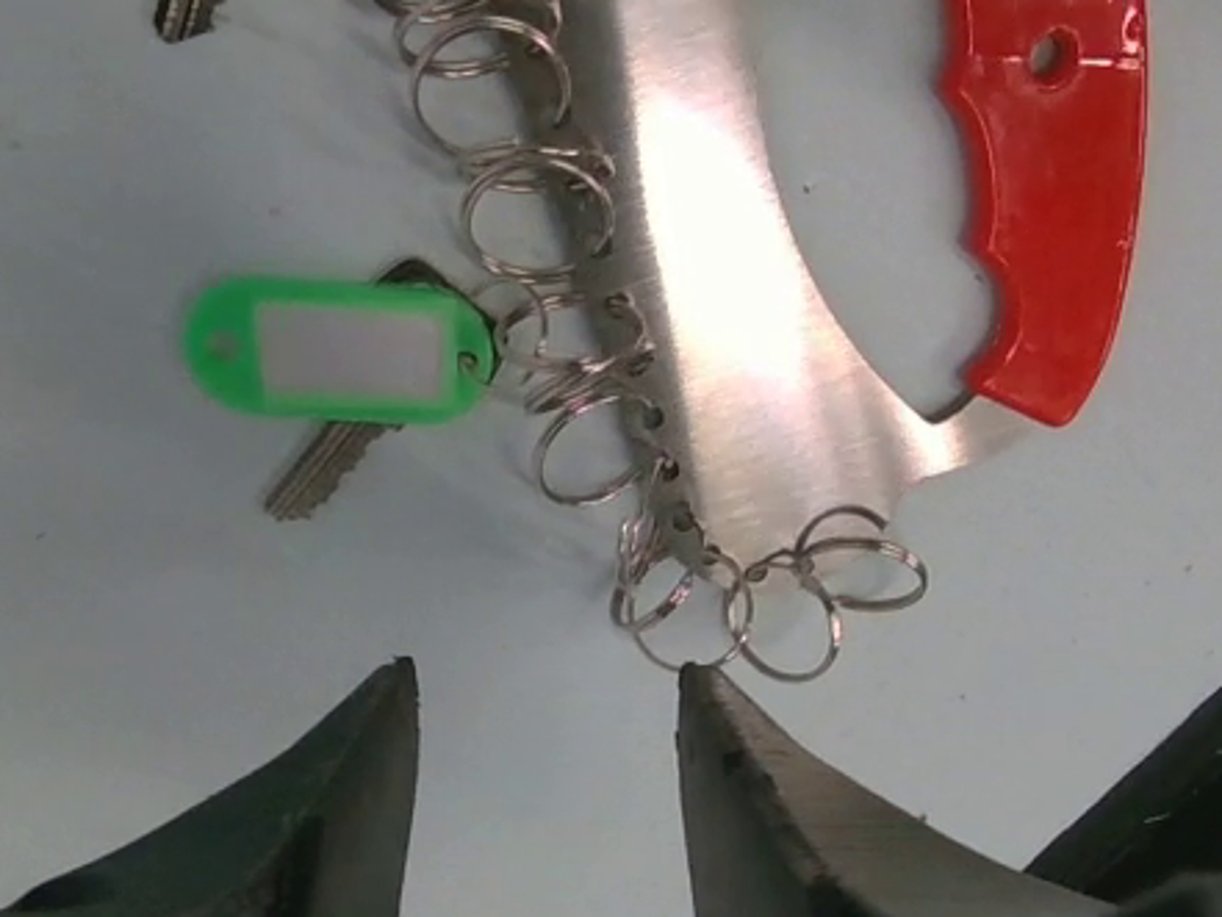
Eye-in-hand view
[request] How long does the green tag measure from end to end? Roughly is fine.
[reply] 5 cm
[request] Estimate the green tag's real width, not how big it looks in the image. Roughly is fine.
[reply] 2 cm
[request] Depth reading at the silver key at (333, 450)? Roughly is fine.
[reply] 18 cm
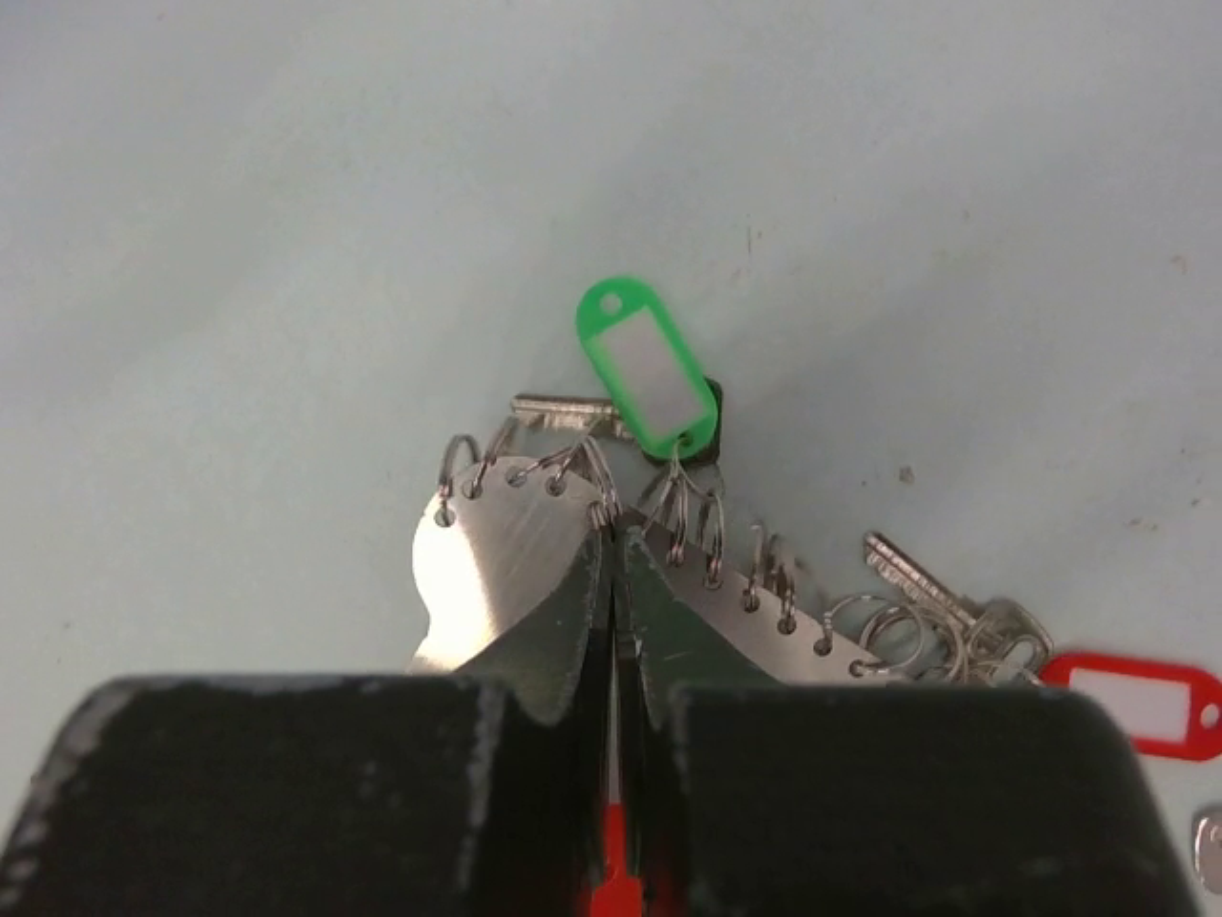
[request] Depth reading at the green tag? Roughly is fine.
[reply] 19 cm
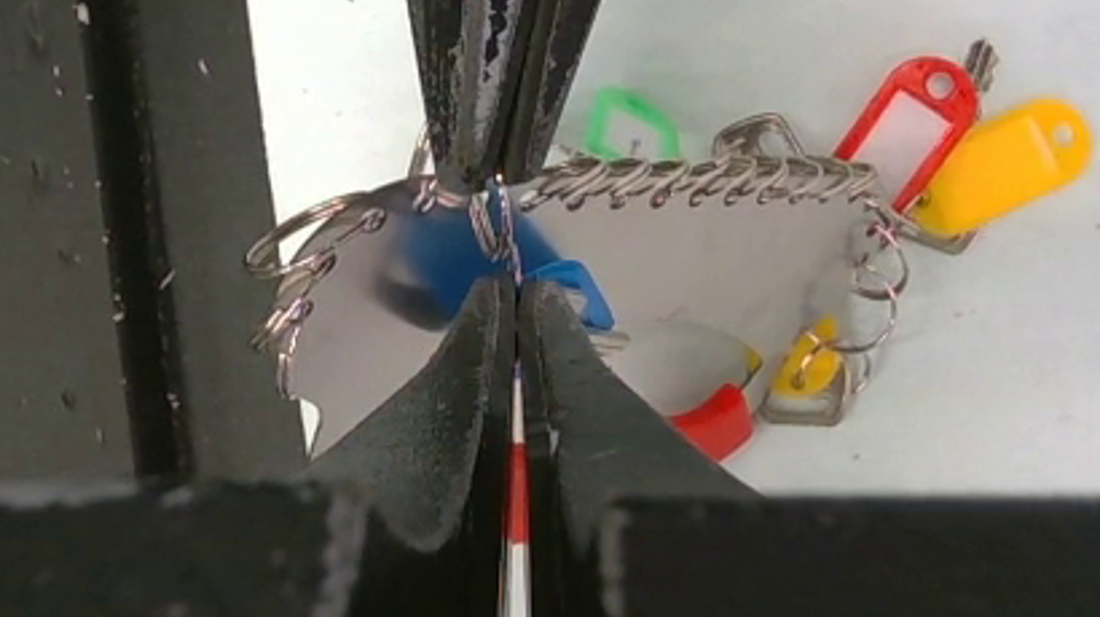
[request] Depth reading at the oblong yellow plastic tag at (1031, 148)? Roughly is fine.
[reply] 25 cm
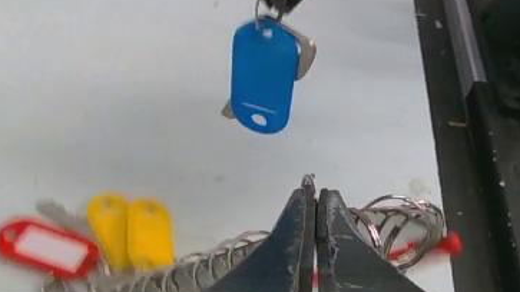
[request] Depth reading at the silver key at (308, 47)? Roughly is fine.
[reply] 19 cm
